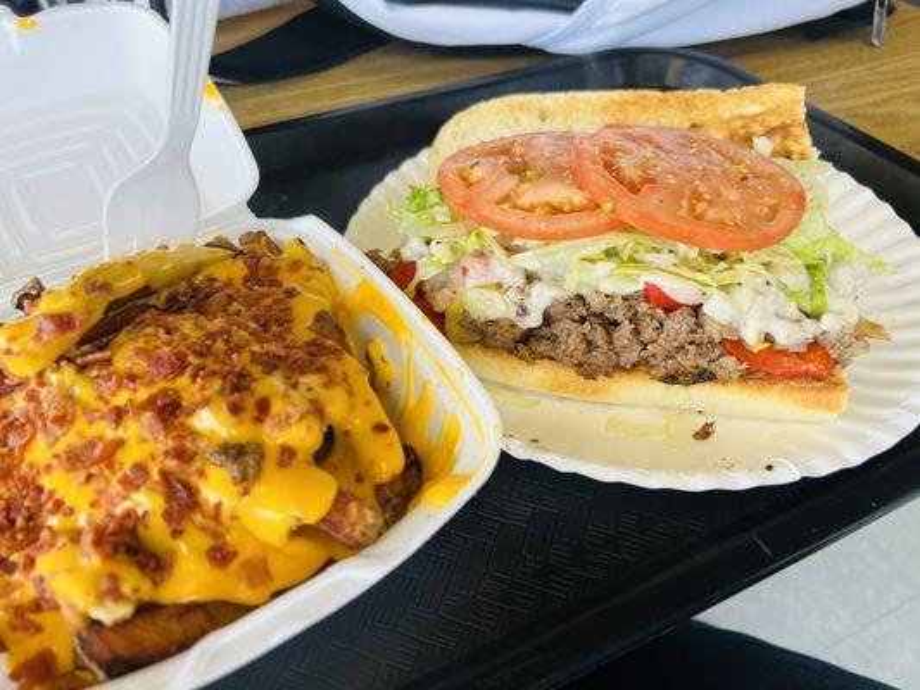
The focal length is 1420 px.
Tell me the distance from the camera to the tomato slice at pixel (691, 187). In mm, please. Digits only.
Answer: 458
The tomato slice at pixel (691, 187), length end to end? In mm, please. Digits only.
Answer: 76
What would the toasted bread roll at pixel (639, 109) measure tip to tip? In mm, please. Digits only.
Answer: 132
